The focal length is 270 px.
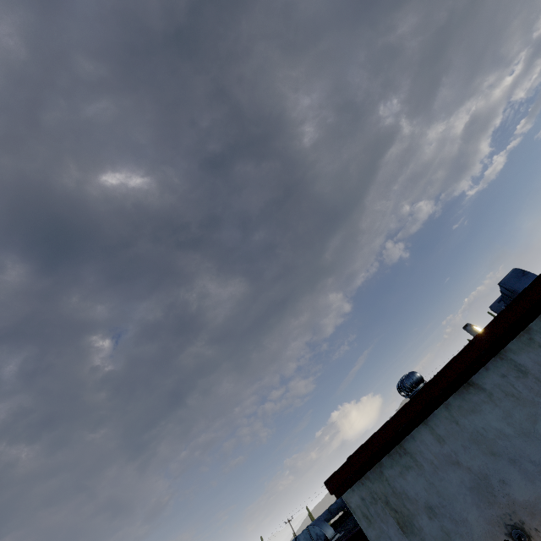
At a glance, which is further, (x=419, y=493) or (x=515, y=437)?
(x=419, y=493)

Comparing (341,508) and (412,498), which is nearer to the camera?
(412,498)

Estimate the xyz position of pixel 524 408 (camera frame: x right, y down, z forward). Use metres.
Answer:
(2.73, 1.48, 2.90)

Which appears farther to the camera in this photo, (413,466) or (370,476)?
(370,476)

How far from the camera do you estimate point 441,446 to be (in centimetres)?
330

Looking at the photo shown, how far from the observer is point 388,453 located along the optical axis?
11.9 feet

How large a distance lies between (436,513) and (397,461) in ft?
1.93

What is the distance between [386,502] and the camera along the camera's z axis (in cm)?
357

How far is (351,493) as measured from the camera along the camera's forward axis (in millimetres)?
3875

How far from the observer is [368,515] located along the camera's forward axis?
3684 millimetres

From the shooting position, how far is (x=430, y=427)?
3.41 m

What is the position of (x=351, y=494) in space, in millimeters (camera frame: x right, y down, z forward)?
(1155, 3210, 3869)

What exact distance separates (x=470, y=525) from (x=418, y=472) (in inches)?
24.0

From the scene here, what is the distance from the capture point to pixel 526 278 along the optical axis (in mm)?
4883

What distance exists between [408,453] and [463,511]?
2.28ft

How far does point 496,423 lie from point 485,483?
2.20 ft

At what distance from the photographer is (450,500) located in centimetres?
315

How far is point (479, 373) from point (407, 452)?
4.56 feet

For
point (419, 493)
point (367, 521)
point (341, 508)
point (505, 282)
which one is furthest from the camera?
point (341, 508)

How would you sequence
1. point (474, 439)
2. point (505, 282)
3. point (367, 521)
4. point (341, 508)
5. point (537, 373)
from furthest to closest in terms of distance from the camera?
point (341, 508) → point (505, 282) → point (367, 521) → point (474, 439) → point (537, 373)

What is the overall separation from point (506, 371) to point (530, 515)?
1.37 m

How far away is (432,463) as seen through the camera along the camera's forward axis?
3330 mm

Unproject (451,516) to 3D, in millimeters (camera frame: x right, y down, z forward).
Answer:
(2095, 2837, 3125)
